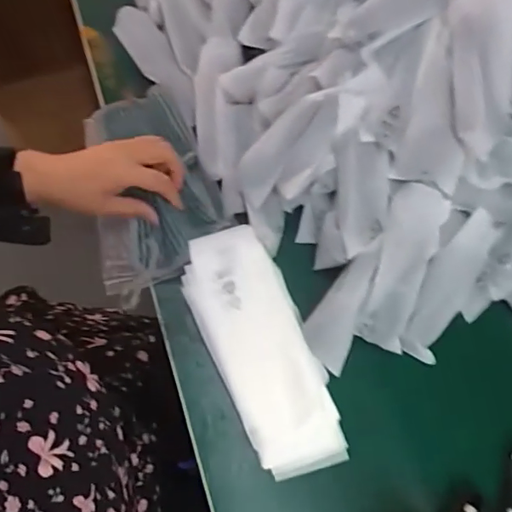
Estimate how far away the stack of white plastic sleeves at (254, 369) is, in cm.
46.4
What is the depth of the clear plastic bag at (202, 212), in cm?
52.1
